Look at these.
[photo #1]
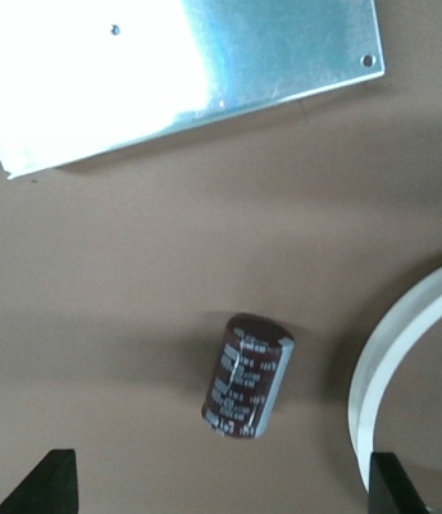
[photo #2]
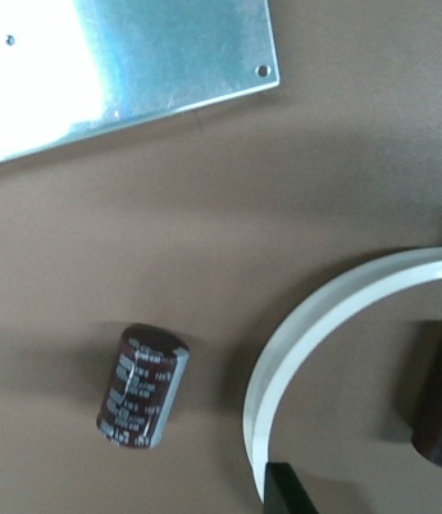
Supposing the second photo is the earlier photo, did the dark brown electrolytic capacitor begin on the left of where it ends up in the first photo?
yes
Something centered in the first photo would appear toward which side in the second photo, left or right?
left
